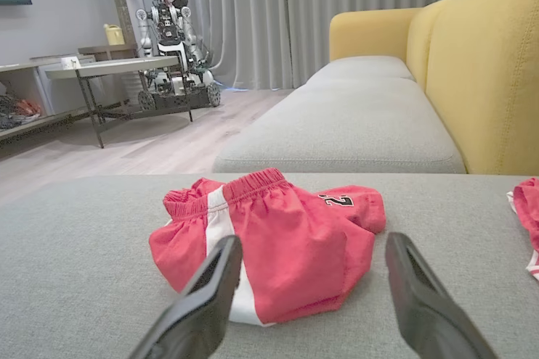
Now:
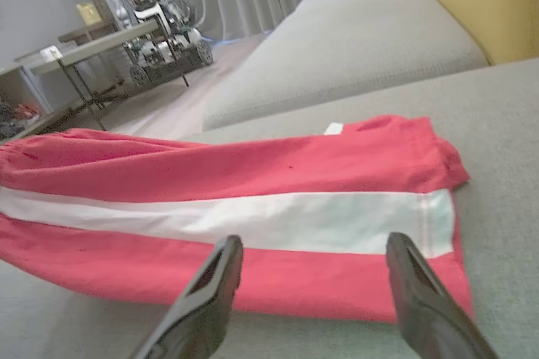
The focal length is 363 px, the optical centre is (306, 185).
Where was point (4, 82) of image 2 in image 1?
[14, 76]
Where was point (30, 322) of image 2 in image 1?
[66, 303]
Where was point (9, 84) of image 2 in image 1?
[19, 79]
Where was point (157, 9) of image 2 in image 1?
[180, 47]
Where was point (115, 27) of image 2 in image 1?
[136, 53]
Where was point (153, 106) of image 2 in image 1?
[152, 132]
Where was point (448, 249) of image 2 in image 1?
hidden
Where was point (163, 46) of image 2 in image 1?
[177, 80]
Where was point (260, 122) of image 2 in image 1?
hidden
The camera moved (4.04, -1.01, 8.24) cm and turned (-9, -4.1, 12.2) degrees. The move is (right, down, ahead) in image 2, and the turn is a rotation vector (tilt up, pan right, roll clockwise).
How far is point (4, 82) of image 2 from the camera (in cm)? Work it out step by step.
Same point in image 1: (14, 76)
Lens distortion: too large to triangulate
Depth by eye ≈ 227.2 cm
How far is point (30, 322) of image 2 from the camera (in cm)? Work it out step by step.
Same point in image 1: (66, 303)
Lens distortion: too large to triangulate
Depth by eye ≈ 27.4 cm
